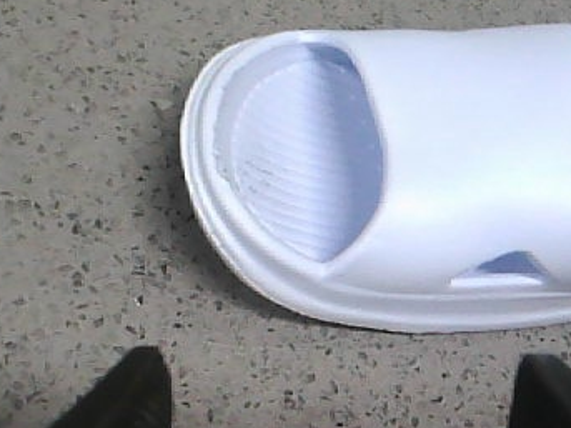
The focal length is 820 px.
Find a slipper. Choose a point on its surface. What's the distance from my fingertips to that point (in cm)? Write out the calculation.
Where the fingertips would meet: at (346, 408), depth ≈ 11.6 cm
Slipper: at (387, 179), depth ≈ 20.8 cm
Forward = object depth - fingertip depth = 20.8 - 11.6 = 9.2 cm
Right of the fingertips ≈ 1.0 cm
Down from the fingertips ≈ -3.2 cm
Straight-line distance = √(forward² + right² + down²) = √(9.2² + 1.0² + (-3.2)²) = 9.8 cm
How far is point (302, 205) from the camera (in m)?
0.214
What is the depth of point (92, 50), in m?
0.243
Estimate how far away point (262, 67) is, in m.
0.228
